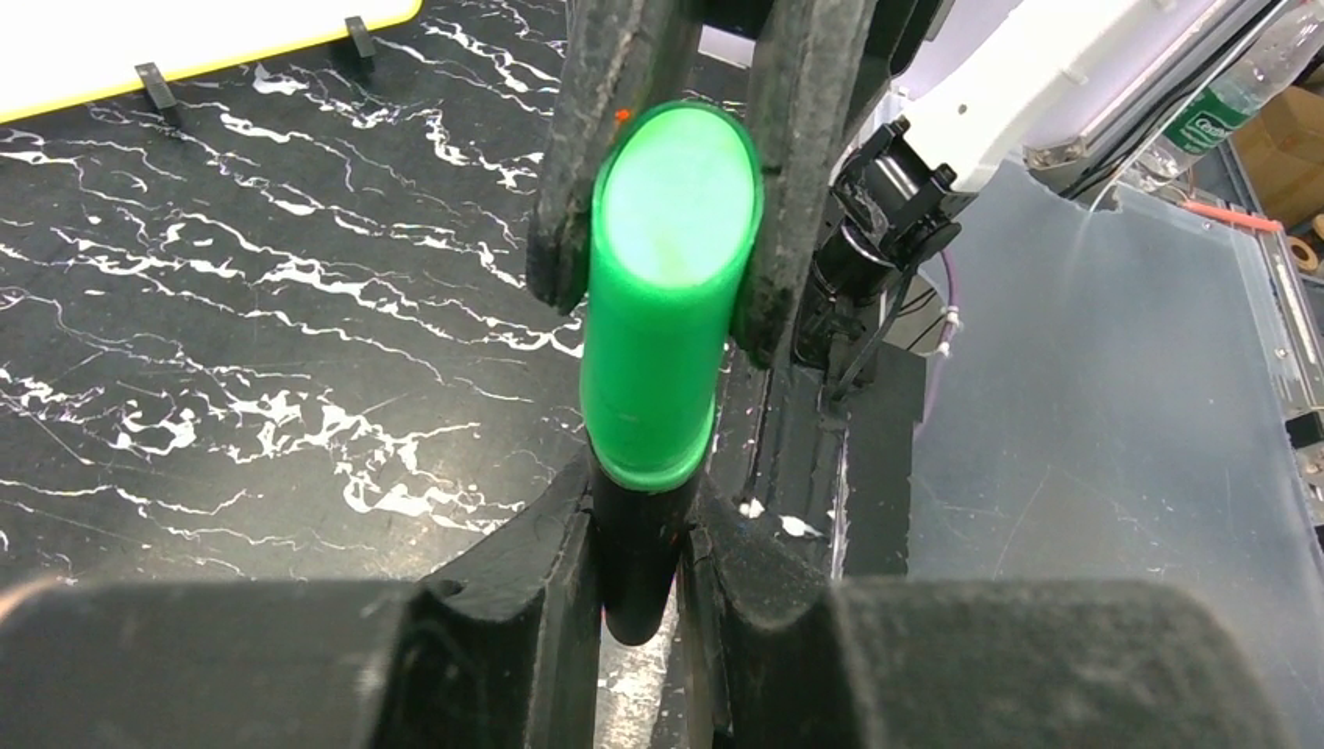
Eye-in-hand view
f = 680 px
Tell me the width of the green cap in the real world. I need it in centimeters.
1.4 cm
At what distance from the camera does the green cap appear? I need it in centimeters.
6.1 cm
